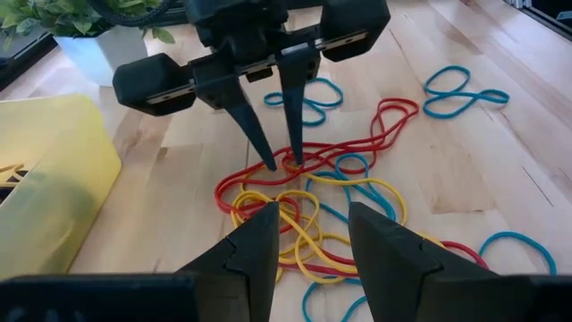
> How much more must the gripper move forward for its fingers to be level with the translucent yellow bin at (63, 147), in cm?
Estimated 9 centimetres.
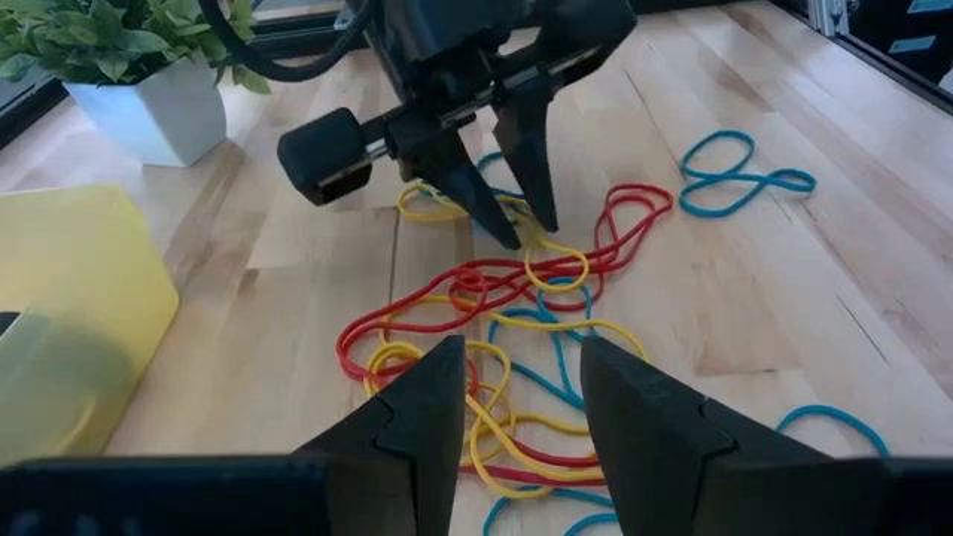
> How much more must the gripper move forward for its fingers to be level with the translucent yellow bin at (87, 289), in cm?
Estimated 8 centimetres.
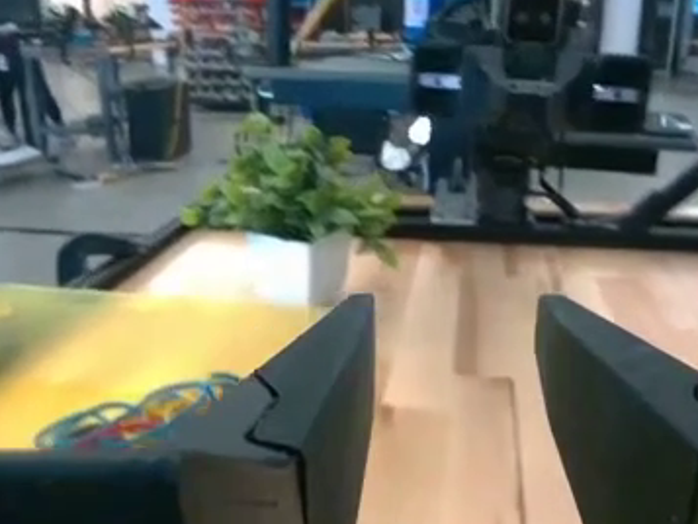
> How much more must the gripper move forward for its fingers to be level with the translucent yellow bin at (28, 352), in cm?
Estimated 28 centimetres.
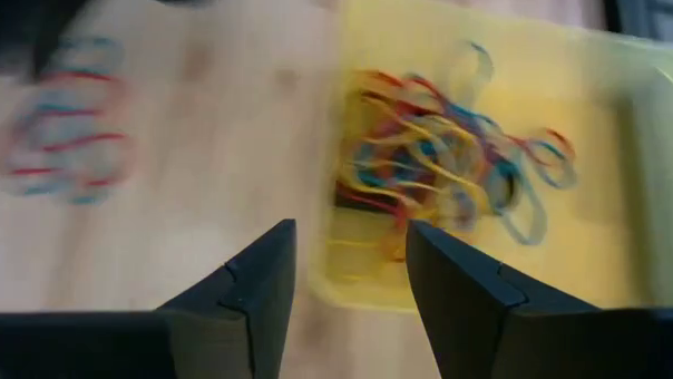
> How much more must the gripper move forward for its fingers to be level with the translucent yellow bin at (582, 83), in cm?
Estimated 19 centimetres.
